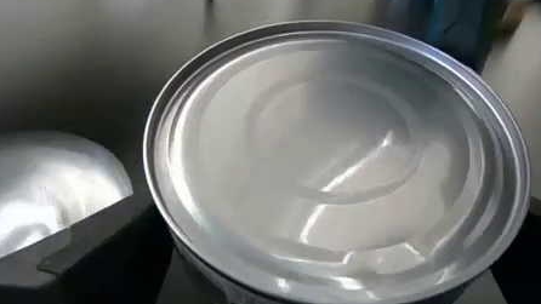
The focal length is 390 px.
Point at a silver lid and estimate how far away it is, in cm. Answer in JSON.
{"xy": [335, 152], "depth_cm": 8.8}
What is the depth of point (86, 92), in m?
0.239
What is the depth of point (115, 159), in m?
0.196
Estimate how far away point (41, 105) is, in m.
0.225
